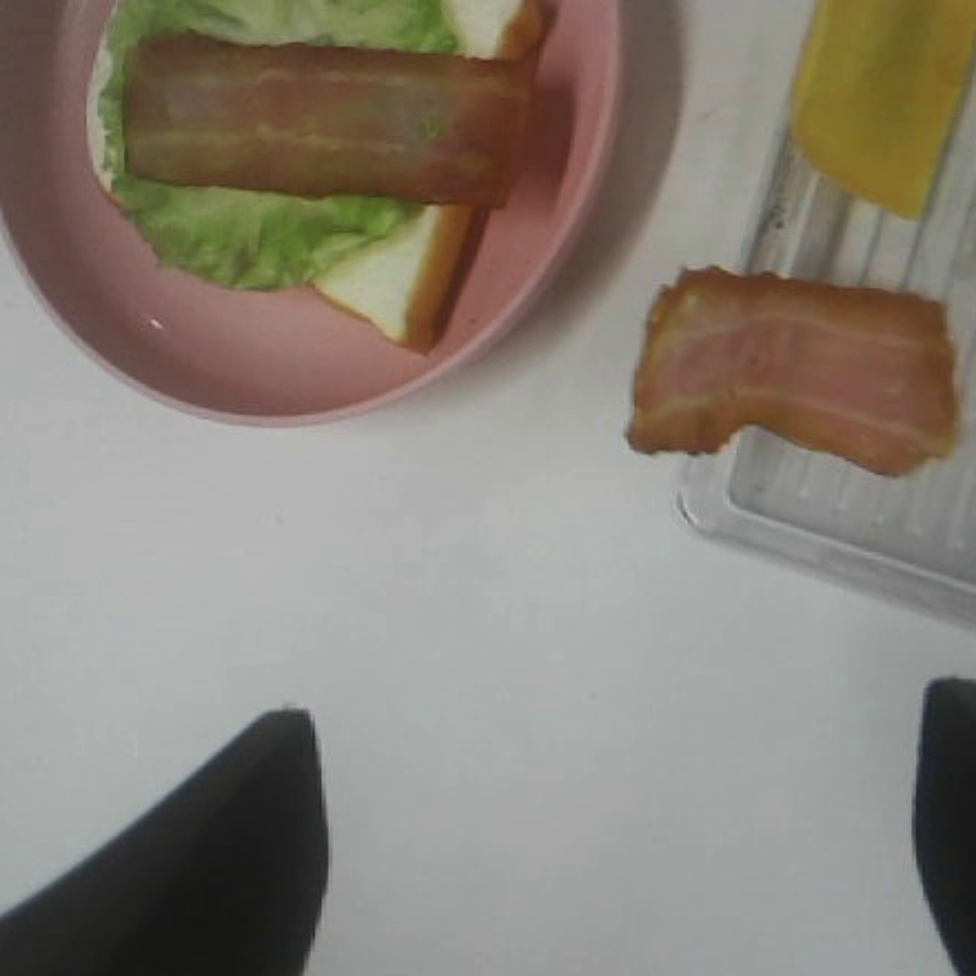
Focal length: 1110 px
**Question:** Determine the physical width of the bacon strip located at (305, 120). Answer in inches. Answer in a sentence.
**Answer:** Side to side, the width of the bacon strip located at (305, 120) is about 1.7 inches.

